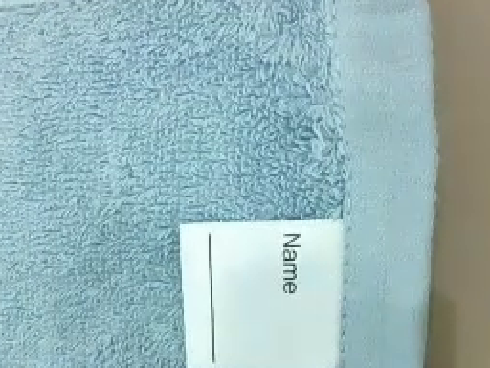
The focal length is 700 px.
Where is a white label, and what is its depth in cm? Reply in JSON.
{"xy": [261, 294], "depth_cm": 14.1}
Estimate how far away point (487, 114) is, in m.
0.135
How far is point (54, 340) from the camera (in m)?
0.156
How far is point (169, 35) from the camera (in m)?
0.139
